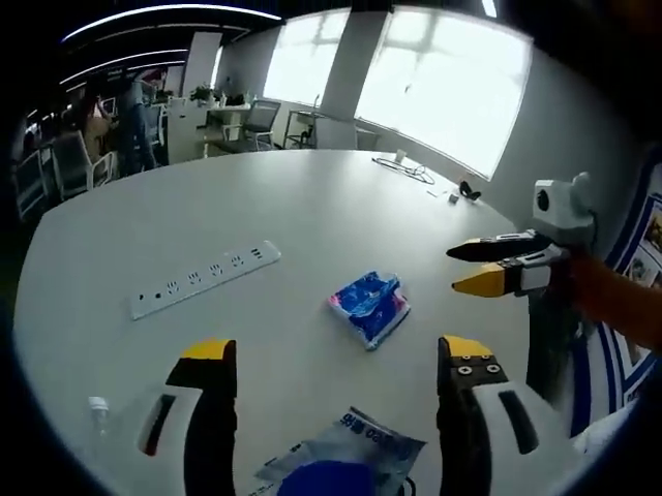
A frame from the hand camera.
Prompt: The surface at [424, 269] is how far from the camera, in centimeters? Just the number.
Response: 48.4

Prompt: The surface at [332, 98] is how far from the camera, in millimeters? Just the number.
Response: 2429

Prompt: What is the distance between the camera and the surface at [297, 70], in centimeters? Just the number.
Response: 266.1

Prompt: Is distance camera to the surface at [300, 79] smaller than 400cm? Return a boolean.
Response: True

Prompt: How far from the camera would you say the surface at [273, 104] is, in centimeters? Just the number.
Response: 202.0

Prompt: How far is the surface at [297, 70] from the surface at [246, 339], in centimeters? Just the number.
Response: 387.0

